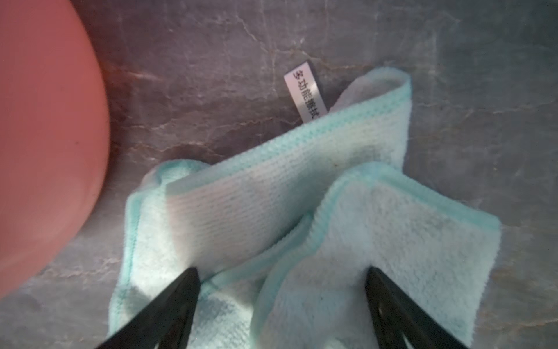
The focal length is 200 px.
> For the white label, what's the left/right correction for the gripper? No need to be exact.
Right by 4 millimetres.
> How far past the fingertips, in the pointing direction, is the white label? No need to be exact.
38 millimetres.
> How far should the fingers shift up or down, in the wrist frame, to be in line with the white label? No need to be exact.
Up by 83 millimetres.
